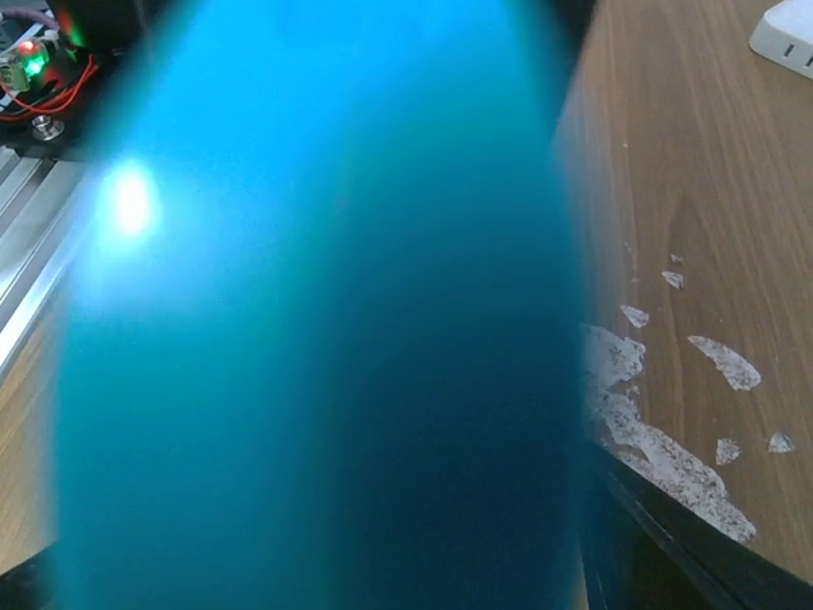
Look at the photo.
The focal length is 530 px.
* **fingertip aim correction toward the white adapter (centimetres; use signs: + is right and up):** (+22, +7)
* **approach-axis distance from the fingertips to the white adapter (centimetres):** 25
